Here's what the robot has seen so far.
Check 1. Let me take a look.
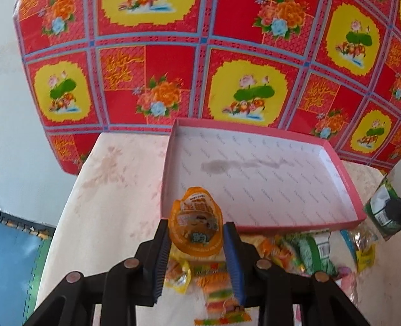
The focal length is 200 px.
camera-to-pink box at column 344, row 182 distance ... 10.1 inches
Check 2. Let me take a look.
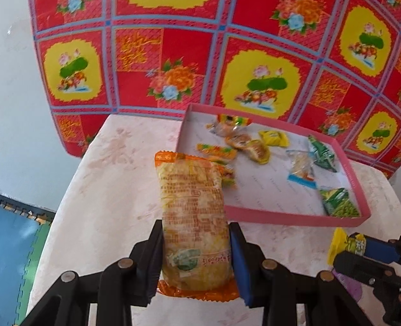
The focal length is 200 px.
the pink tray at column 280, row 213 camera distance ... 7.0 inches
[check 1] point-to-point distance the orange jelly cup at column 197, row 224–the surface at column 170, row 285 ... 3.4 inches
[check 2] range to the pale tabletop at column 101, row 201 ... 7.3 inches
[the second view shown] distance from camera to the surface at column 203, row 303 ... 5.4 inches
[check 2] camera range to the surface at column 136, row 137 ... 10.3 inches
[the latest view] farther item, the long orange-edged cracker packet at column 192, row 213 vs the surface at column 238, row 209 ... the surface at column 238, row 209
